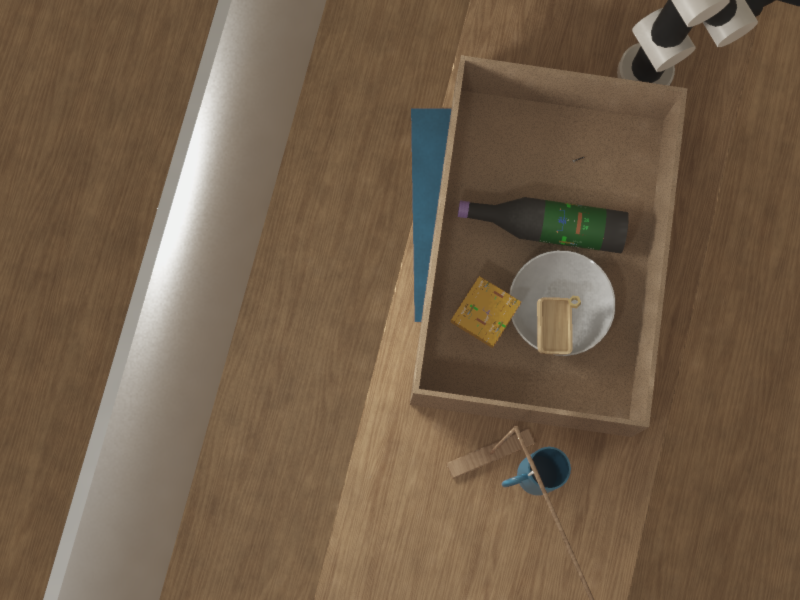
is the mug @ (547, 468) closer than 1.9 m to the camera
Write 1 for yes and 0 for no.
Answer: 0
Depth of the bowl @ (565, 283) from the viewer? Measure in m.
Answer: 2.87 m.
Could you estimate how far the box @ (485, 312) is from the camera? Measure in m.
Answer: 2.79 m.
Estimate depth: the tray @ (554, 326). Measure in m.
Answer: 2.79 m.
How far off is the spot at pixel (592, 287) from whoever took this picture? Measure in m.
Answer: 2.86 m.
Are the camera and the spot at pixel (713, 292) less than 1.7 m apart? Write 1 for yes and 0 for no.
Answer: 0
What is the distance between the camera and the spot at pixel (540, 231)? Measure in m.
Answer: 2.83 m.
